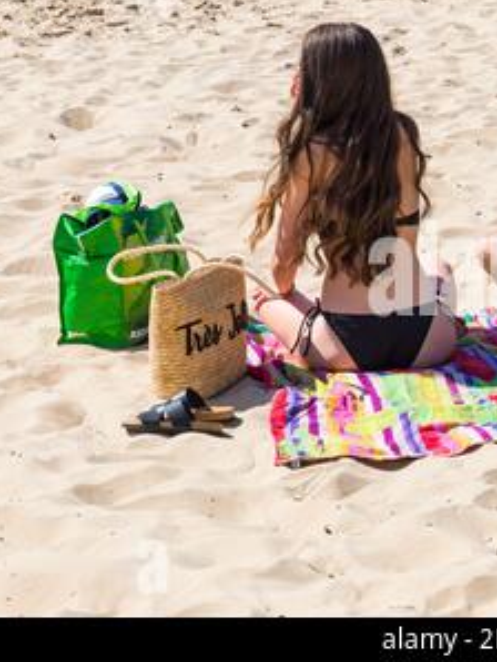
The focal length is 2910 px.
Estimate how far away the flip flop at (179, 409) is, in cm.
872.2
